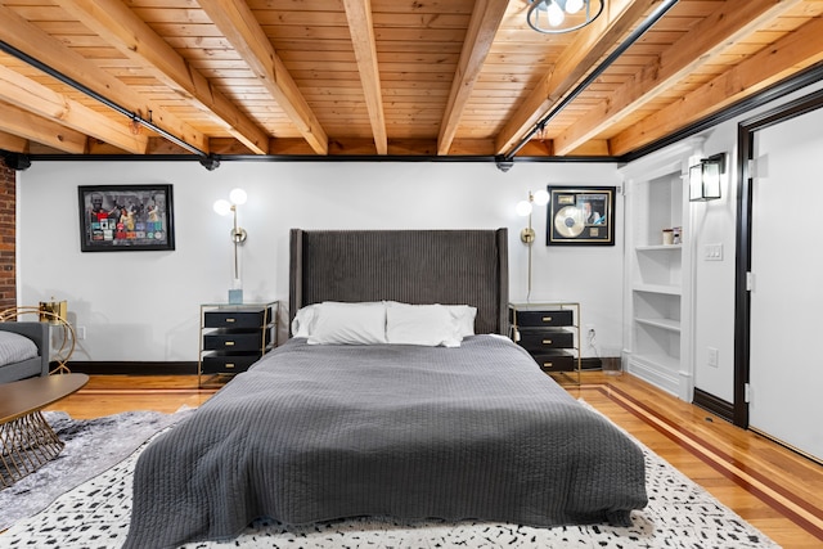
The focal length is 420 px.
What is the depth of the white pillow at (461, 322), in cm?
366.5
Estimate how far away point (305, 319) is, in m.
3.635
